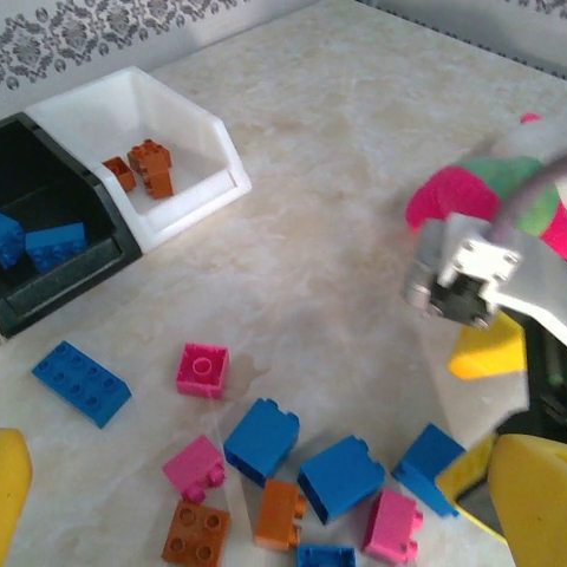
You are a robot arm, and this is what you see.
When handing tools across in bottom-to-top image order, which of the pink brick at (195, 471) or the orange-brown brick at (150, 162) passes over first?
=> the pink brick
To bring the camera into contact with one of the orange-brown brick at (150, 162) or the pink brick at (195, 471), which needs less travel?
=> the pink brick
Pushing the pink brick at (195, 471) leftward: does that bring it nearer the image centre?
=> no
Pushing it toward the image centre, which direction does the orange-brown lego at (197, 534) go: left or right?
=> right
Which would a tape measure from the camera show a smaller reading for, the orange-brown brick at (150, 162) or the pink brick at (195, 471)?
=> the pink brick
